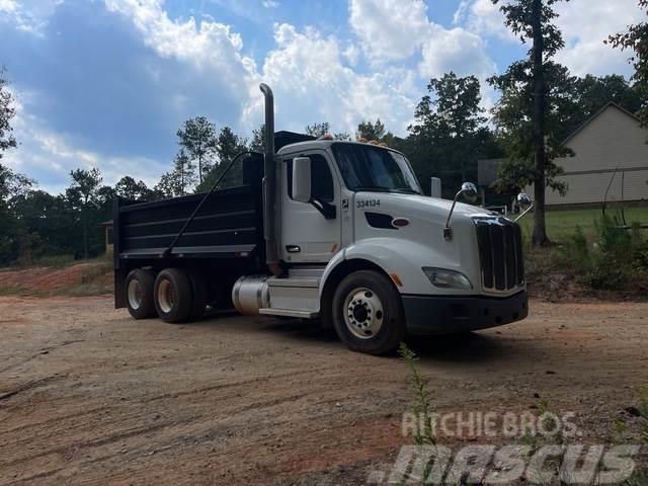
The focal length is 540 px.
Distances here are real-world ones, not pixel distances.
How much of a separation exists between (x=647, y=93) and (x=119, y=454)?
50.0 feet

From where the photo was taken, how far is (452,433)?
384 centimetres

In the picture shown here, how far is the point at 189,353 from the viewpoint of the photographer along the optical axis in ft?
23.2

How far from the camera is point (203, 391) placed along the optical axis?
525cm

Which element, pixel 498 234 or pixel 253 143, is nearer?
pixel 498 234

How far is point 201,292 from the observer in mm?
9695

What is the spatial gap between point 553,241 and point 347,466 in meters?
14.2

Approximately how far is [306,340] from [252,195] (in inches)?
90.3

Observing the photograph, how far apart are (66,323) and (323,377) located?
746 centimetres

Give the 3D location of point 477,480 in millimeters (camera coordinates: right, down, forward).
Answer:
(865, 1339, 3061)

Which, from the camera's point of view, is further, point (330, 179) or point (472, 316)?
point (330, 179)

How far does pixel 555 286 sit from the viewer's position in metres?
12.5

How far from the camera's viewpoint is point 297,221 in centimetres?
766

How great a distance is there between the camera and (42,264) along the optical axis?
133ft

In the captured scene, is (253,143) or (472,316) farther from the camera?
(253,143)

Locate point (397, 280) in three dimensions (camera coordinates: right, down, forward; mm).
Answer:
(832, 430, 6152)

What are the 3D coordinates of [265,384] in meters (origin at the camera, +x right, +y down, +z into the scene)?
(-0.58, 1.41, 5.43)

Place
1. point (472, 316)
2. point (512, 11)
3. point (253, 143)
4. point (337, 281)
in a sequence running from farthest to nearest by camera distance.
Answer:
point (253, 143)
point (512, 11)
point (337, 281)
point (472, 316)

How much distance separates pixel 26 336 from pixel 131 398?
5.25 meters

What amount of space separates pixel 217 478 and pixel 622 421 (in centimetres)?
289

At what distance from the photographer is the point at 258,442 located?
3.88 metres

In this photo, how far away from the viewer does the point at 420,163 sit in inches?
2416

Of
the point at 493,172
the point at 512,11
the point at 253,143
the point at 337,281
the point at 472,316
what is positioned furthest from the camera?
the point at 253,143
